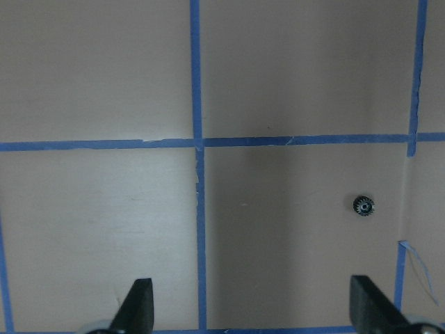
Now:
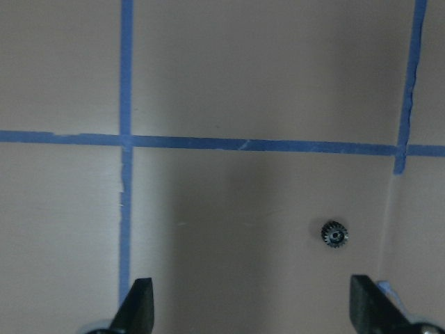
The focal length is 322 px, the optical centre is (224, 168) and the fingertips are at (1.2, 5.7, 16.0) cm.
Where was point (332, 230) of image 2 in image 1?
[362, 202]
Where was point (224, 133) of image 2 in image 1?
[274, 133]
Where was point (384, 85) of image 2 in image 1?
[396, 88]
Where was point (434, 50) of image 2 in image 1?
[434, 58]
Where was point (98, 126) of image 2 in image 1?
[177, 133]
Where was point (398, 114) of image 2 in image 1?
[408, 110]
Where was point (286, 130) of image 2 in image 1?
[322, 127]
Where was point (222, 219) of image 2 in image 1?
[275, 199]
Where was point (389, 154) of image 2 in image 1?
[403, 141]
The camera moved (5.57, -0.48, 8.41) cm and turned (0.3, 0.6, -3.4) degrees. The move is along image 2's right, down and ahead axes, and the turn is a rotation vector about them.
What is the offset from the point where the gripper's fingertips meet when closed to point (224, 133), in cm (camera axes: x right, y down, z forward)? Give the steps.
In image 1: (274, 133)
Lens distortion: small
Corrected for the turn = (274, 133) rotated by (-0.3, -0.6, 3.4) degrees = (272, 138)
Shift in x = 272 − 224 = 48 px
Pixels from centre = 272 − 224 = 48 px
Depth = (focal length × move right − pixels from centre × move ahead) / shift = (322 × 5.57 − 48 × 8.41) / 48 = (1793.54 − 403.68) / 48 = 1389.86 / 48 = 29.0 cm
Right of the camera = (x − centre x) × depth / focal length = (224 − 224) × 29.0 / 322 = 0.0 cm
Down from the camera = (y − centre y) × depth / focal length = (133 − 168) × 29.0 / 322 = -3.2 cm
From the fingertips = (right, down, depth) − fingertips = (0.0, -3.2, 29.0) − (1.2, 5.7, 16.0) = (-1.2, -8.9, 13.0) cm
Between the fingers? no
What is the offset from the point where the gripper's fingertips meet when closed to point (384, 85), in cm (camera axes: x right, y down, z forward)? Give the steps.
In image 1: (396, 88)
Lens distortion: small
Corrected for the turn = (396, 88) rotated by (-0.3, -0.6, 3.4) degrees = (396, 100)
Shift in y = 100 − 85 = 15 px
Pixels from centre = 100 − 168 = -68 px
Depth = (focal length × move down − pixels from centre × move ahead) / shift = (322 × (-0.48) − (-68) × 8.41) / 15 = (-154.56 − (-571.88)) / 15 = 417.32 / 15 = 27.8 cm
Right of the camera = (x − centre x) × depth / focal length = (384 − 224) × 27.8 / 322 = 13.8 cm
Down from the camera = (y − centre y) × depth / focal length = (85 − 168) × 27.8 / 322 = -7.2 cm
From the fingertips = (right, down, depth) − fingertips = (13.8, -7.2, 27.8) − (1.2, 5.7, 16.0) = (12.6, -12.9, 11.8) cm
Between the fingers? no
